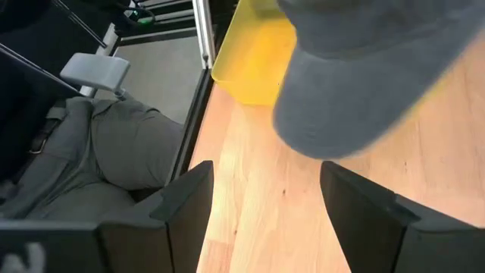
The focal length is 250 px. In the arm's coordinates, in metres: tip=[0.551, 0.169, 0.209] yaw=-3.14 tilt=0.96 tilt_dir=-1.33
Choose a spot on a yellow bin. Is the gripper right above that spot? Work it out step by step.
Yellow bin: pixel (255, 64)
Spot straight below the gripper: (310, 245)
Gap right in the image ≈ -0.047 m
Gap up in the image ≈ 0.266 m
Image right, in the arm's axes = (cos(yaw), sin(yaw)) = (cos(-3.14), sin(-3.14)) = (-1.000, -0.002)
Image up, in the arm's axes = (-sin(yaw), cos(yaw)) = (0.002, -1.000)
Move = gap right · image right + gap up · image up = -0.047 · (-1.000, -0.002) + 0.266 · (0.002, -1.000) = (0.048, -0.266) m
Target = tip + move = (0.551, 0.169) + (0.048, -0.266) = (0.599, -0.097) m
Length of the move = √(0.048² + (-0.266)²) = 0.270 m
Lined up (within 0.02 m)? 0.270 ≥ 0.02, so no
